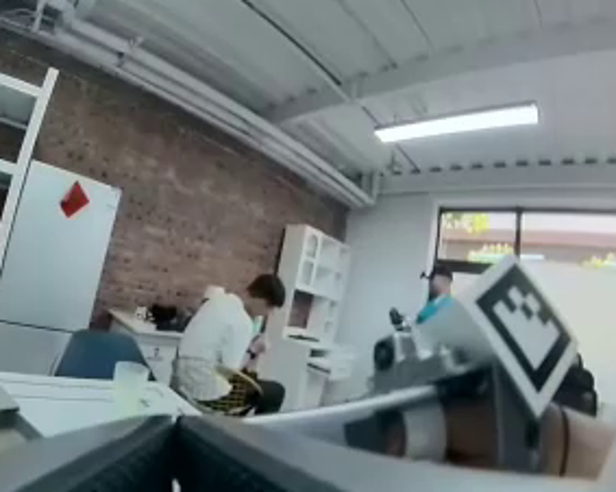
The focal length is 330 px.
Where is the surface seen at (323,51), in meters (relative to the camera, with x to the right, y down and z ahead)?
(0.192, -1.395, 2.316)

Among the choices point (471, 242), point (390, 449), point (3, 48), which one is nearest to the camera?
point (390, 449)

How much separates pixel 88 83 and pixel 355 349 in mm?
3862

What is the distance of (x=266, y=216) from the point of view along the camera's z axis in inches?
133.18

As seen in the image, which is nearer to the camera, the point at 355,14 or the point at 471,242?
the point at 355,14

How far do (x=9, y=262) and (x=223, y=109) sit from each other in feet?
6.503

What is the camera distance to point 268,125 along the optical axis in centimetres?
274.6

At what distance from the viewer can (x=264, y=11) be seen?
6.385 ft

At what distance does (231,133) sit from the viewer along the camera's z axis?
2887mm

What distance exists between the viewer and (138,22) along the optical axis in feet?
6.295

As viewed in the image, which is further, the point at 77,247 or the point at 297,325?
the point at 297,325

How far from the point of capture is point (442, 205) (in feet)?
13.590

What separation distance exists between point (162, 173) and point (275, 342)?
189.7 centimetres

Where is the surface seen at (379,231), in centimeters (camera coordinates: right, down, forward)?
(88.7, -17.3, 433.9)

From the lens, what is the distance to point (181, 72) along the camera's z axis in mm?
2050

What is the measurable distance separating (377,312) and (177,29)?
3531 mm

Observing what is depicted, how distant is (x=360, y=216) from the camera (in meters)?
4.505

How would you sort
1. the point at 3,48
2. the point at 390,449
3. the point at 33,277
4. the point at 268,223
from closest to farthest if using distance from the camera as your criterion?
the point at 390,449 < the point at 33,277 < the point at 3,48 < the point at 268,223

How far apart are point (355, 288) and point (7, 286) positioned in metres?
3.734

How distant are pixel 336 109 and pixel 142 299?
2.219m

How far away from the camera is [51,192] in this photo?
1.245 metres

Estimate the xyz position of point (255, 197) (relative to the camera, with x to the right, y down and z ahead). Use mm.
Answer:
(-494, -485, 3254)

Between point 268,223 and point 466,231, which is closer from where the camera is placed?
point 268,223
